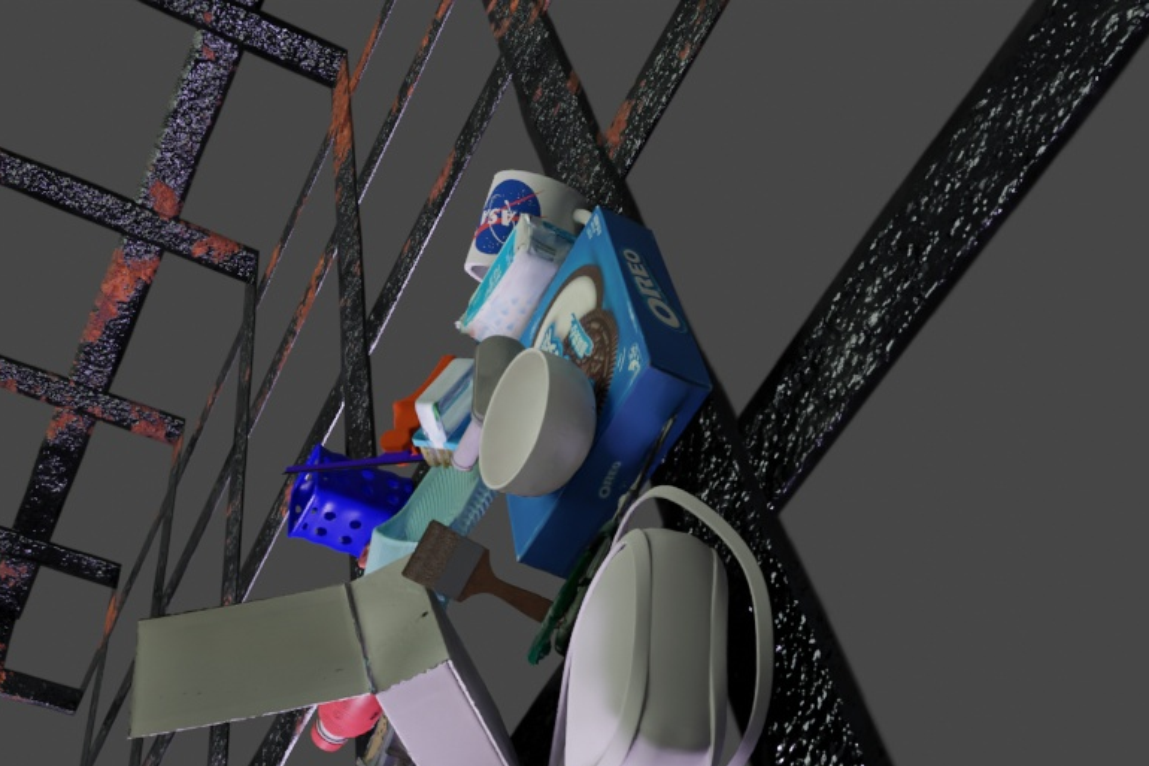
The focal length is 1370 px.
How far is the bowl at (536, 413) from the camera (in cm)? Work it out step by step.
Edges: (534, 348), (534, 497)
Real size parallel to the image plane ≈ 10.5 cm
Apparent size = 497 - 348 = 149 px
Depth = focal length × real size / apparent size = 1370 × 10.5 / 149 = 96.5 cm
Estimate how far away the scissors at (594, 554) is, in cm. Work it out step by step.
Edges: (664, 421), (540, 662)
Real size parallel to the image plane ≈ 18.7 cm
Apparent size = √((664 - 540)² + (662 - 421)²) = 271 px
Depth = focal length × real size / apparent size = 1370 × 18.7 / 271 = 94.5 cm
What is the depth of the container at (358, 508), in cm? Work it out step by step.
Edges: (288, 468), (406, 504)
Real size parallel to the image plane ≈ 13.3 cm
Apparent size = √((406 - 288)² + (504 - 468)²) = 123 px
Depth = focal length × real size / apparent size = 1370 × 13.3 / 123 = 148.1 cm
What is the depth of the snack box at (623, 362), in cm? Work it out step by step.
Edges: (668, 272), (513, 543)
Real size parallel to the image plane ≈ 24.2 cm
Apparent size = √((668 - 513)² + (543 - 272)²) = 312 px
Depth = focal length × real size / apparent size = 1370 × 24.2 / 312 = 106.3 cm
